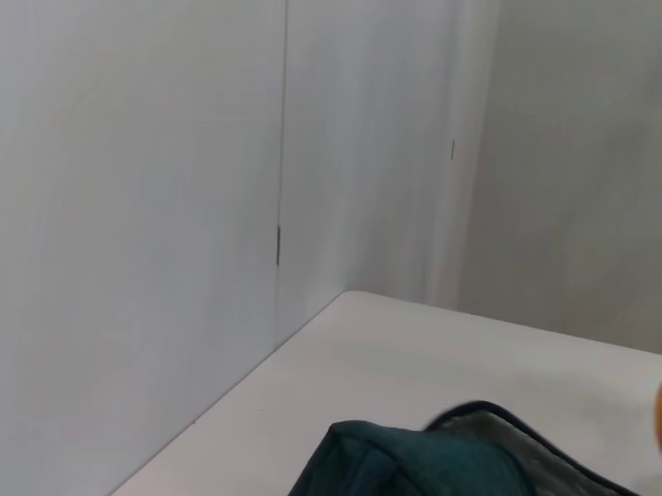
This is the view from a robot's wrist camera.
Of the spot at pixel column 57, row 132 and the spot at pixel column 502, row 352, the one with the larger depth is the spot at pixel column 502, row 352.
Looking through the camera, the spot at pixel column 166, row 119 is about 0.45 m away.
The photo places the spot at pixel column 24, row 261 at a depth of 0.36 m.
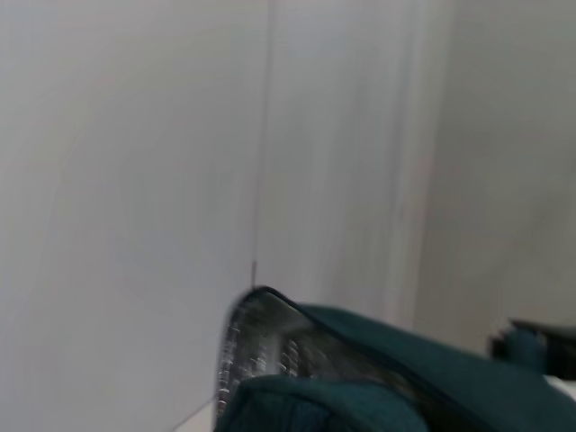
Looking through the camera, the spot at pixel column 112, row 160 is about 0.42 m away.
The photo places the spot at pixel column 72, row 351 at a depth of 0.41 m.
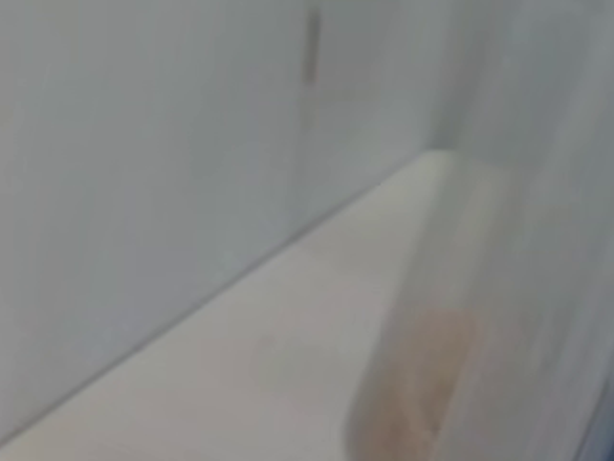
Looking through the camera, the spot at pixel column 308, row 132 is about 0.68 m away.
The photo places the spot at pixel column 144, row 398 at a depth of 0.56 m.
